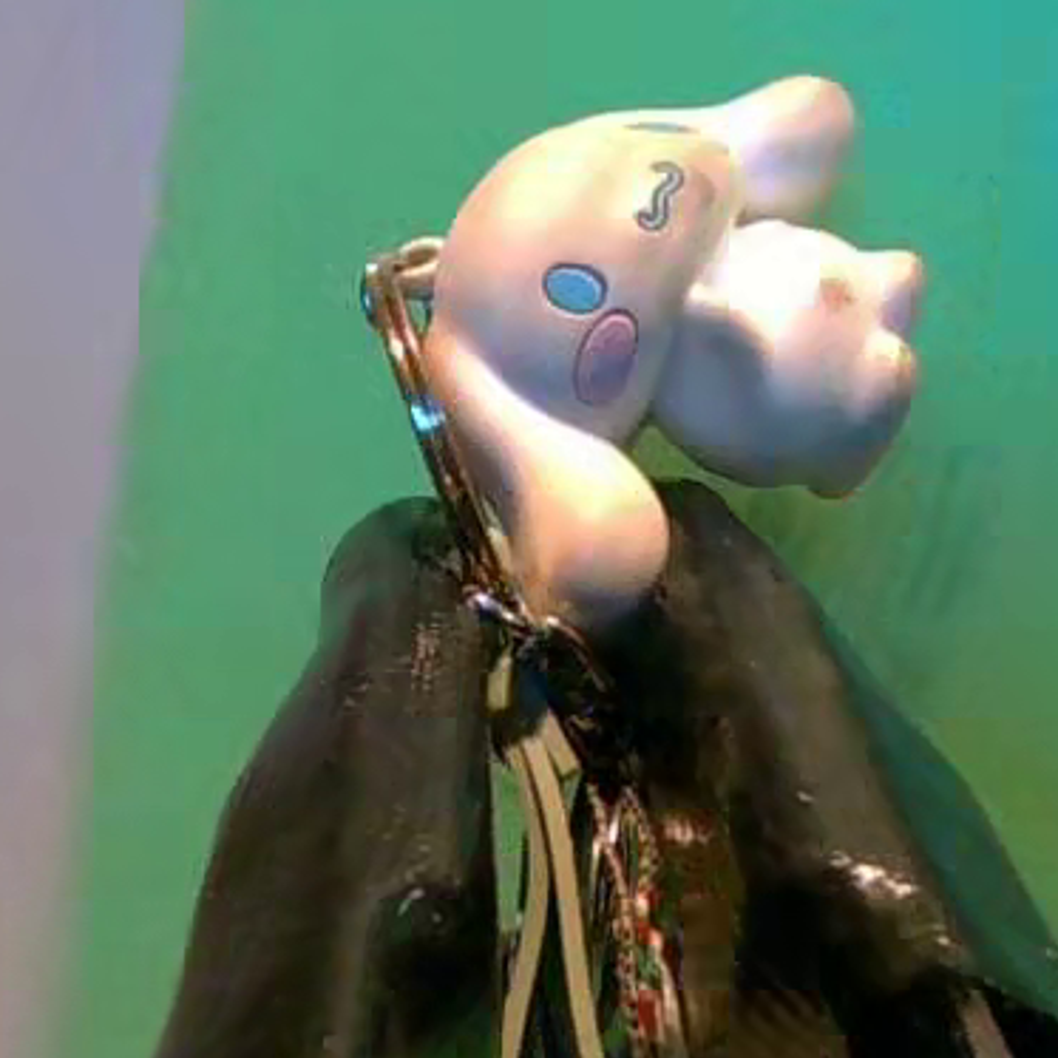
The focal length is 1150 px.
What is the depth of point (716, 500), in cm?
9.4
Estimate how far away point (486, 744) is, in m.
0.070
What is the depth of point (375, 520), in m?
0.092
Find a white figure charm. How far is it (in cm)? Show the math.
Pixel: (631, 279)
Edges: (587, 121), (744, 480)
Size in the image = √((744 - 587)² + (480 - 121)²) = 392 px
Real size ≈ 3.2 cm
Distance from the camera = focal length × real size / size in the image = 1150 × 3.2 / 392 = 9.4 cm
